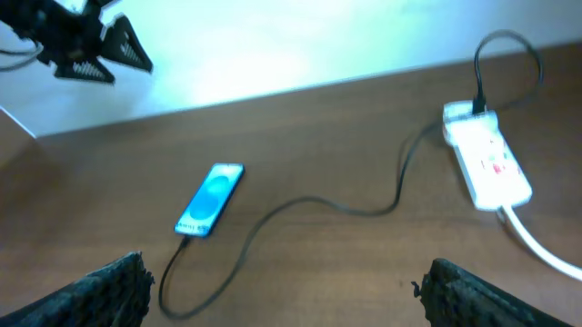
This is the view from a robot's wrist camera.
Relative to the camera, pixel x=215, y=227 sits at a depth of 49 cm.
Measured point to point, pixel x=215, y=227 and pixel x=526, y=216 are 44 cm apart.
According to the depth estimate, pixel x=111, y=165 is 72 cm from the camera.
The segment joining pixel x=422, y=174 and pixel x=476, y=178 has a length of 8 cm.
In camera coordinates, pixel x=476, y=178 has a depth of 39 cm.
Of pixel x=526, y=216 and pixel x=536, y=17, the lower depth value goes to pixel x=526, y=216.
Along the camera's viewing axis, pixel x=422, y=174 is 45 cm out.
